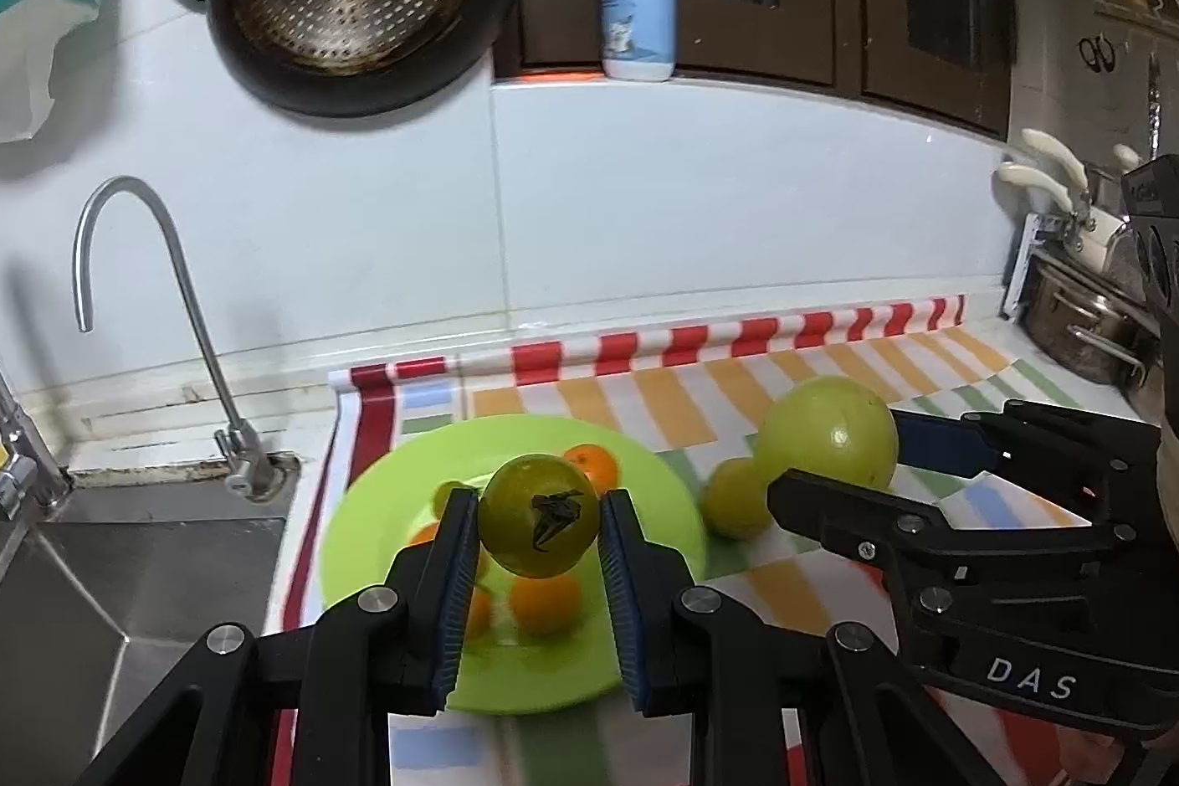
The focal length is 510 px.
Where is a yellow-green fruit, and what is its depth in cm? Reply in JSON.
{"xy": [536, 508], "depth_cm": 10.9}
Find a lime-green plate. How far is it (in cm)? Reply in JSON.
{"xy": [509, 670], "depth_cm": 21.7}
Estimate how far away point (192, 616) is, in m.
0.264
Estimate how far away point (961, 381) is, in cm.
41.2
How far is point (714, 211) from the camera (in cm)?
41.9
